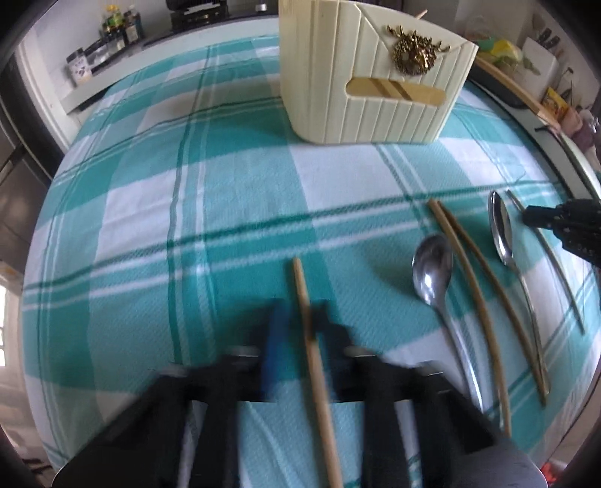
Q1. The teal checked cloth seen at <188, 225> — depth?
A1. 5.9 inches

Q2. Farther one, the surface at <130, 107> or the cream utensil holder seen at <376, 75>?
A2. the surface at <130, 107>

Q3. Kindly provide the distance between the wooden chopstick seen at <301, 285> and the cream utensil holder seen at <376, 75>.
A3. 6.1 inches

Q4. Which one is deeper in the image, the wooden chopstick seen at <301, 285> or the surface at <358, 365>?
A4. the wooden chopstick seen at <301, 285>

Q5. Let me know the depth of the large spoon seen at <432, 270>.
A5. 4.8 inches

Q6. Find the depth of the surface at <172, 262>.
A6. 5.4 inches

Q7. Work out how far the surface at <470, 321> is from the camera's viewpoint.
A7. 4.7 inches

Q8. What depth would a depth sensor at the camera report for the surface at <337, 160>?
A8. 7.0 inches

